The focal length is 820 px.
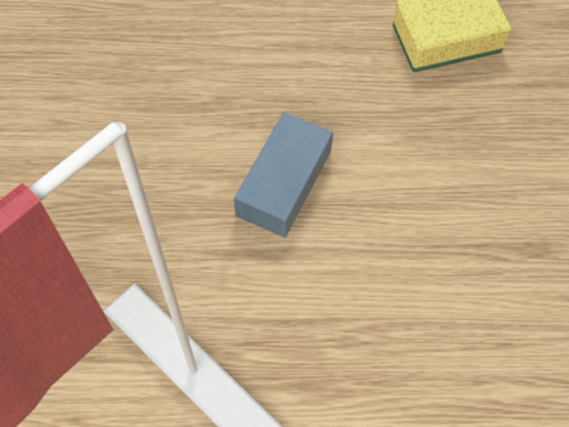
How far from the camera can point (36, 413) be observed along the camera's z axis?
1.911 feet

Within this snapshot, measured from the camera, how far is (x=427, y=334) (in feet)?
2.007

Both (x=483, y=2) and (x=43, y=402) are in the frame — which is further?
(x=483, y=2)

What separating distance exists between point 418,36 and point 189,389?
1.136 feet

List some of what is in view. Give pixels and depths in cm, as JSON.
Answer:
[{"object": "sponge", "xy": [449, 30], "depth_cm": 69.5}, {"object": "box", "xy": [283, 174], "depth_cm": 63.4}]

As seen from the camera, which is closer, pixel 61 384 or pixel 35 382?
pixel 35 382

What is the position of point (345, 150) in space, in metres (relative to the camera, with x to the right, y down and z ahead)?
(0.051, -0.052, 0.681)

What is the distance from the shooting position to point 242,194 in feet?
2.053

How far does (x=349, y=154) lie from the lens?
0.680 metres

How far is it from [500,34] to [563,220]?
17.1cm

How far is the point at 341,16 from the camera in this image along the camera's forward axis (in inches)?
29.29

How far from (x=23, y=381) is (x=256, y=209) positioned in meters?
0.290

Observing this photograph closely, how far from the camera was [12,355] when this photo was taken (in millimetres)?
338

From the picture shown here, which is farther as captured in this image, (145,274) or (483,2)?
(483,2)

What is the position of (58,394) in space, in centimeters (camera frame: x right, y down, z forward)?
(-16.0, 12.9, 58.9)

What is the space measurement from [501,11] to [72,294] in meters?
0.501

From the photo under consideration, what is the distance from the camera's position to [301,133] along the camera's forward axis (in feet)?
2.134

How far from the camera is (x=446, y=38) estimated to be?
2.270ft
